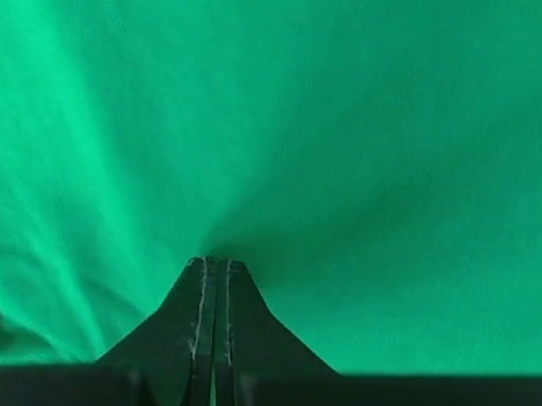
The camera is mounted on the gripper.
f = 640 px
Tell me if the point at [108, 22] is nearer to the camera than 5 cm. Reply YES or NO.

NO.

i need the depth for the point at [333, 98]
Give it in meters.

0.128 m.

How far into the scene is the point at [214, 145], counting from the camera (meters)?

0.137 m.

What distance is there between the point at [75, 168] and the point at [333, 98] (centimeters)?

6.1 cm.

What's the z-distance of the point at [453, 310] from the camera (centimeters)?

14.9 cm.

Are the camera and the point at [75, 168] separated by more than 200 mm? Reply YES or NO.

NO.

